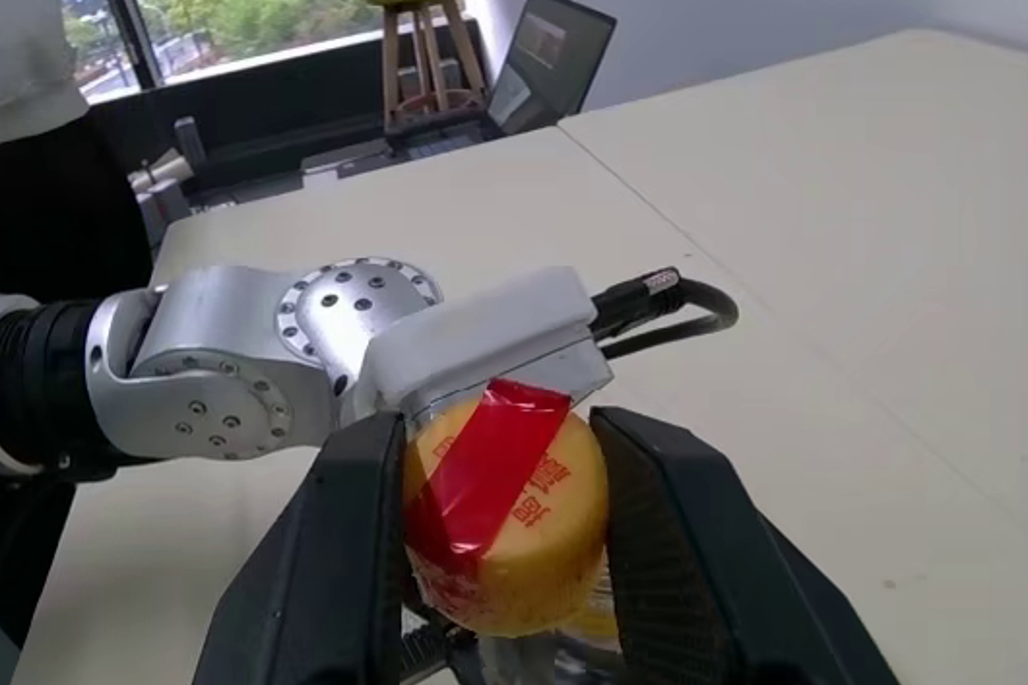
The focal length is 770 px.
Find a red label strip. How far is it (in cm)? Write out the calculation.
Location: (454, 519)
Edges: (430, 559), (531, 386)
Size in the image = √((531 − 430)² + (559 − 386)²) = 200 px
Physical size ≈ 2.4 cm
Distance from the camera = focal length × physical size ÷ size in the image = 770 × 2.4 ÷ 200 = 9.2 cm
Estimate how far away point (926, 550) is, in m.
0.267
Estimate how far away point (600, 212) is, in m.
0.543
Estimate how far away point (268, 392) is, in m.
0.237
